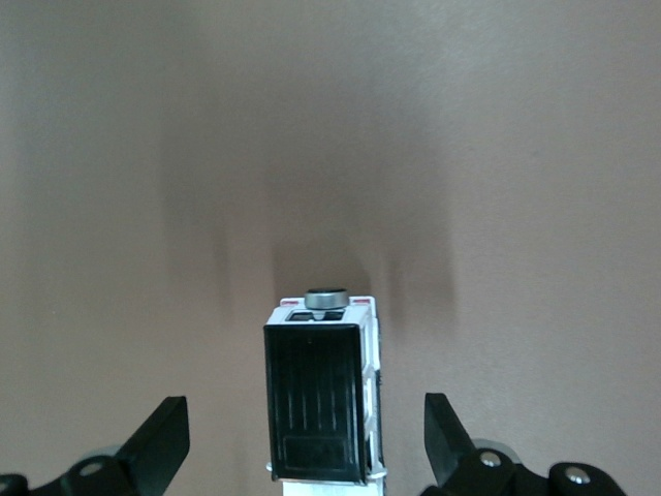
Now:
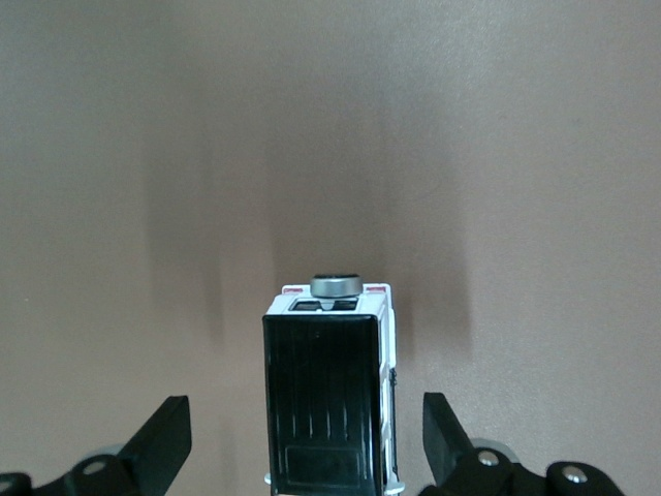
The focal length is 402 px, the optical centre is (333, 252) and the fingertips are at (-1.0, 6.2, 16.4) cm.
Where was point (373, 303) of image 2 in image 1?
[357, 314]
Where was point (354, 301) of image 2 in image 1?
[341, 312]
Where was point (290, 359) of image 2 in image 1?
[287, 362]
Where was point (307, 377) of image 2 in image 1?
[301, 378]
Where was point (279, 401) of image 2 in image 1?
[278, 398]
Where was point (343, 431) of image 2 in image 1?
[332, 423]
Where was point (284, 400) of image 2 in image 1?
[282, 397]
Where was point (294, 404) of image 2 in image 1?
[291, 401]
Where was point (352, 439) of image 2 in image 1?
[340, 430]
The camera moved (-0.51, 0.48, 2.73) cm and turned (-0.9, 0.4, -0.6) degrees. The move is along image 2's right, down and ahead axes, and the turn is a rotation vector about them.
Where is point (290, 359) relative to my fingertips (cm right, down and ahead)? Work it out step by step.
In image 1: (287, 362)
Lens distortion: small
Corrected for the turn = (287, 362) rotated by (0.9, -0.4, 0.6) degrees = (283, 355)
Parallax in x = 283 - 290 = -7 px, too small to triangulate
Depth by eye ≈ 14.8 cm
Right of the camera = (x - centre x) × depth / focal length = (290 - 333) × 14.8 / 402 = -1.6 cm
Down from the camera = (y - centre y) × depth / focal length = (359 - 252) × 14.8 / 402 = 3.9 cm
From the fingertips = (right, down, depth) - fingertips = (-1.6, 3.9, 14.8) - (-1.0, 6.2, 16.4) = (-0.6, -2.3, -1.6) cm
Would the fingertips close on that exact spot? no
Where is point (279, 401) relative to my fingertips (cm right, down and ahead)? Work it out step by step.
In image 1: (278, 398)
Lens distortion: small, but the shift is too small to rely on once the turn is undone
Depth by eye ≈ 14.9 cm
Right of the camera = (x - centre x) × depth / focal length = (279 - 333) × 14.9 / 402 = -2.0 cm
Down from the camera = (y - centre y) × depth / focal length = (401 - 252) × 14.9 / 402 = 5.5 cm
From the fingertips = (right, down, depth) - fingertips = (-2.0, 5.5, 14.9) - (-1.0, 6.2, 16.4) = (-1.0, -0.7, -1.5) cm
Would the fingertips close on that exact spot? yes
